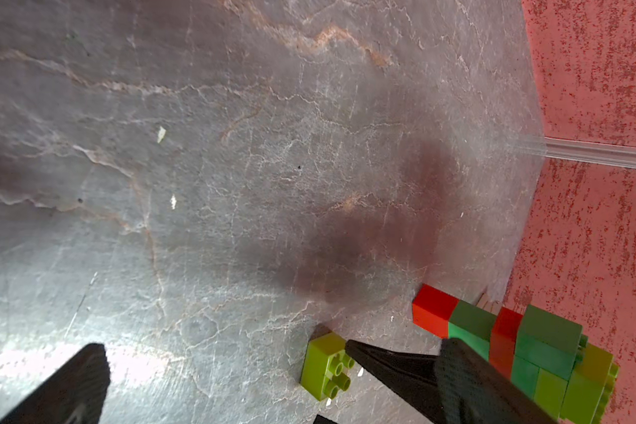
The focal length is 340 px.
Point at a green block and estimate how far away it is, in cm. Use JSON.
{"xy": [526, 350], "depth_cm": 29.2}
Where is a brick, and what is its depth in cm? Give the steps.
Pixel: (328, 365)
Edges: (303, 361), (347, 371)
Apparent size = sqrt((347 - 303)**2 + (371 - 361)**2) = 45 px
Actual size ~ 3.3 cm
Depth = focal length * actual size / apparent size = 340 * 3.3 / 45 = 24.9 cm
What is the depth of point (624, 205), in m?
0.71
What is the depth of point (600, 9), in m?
0.45
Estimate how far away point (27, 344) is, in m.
0.12
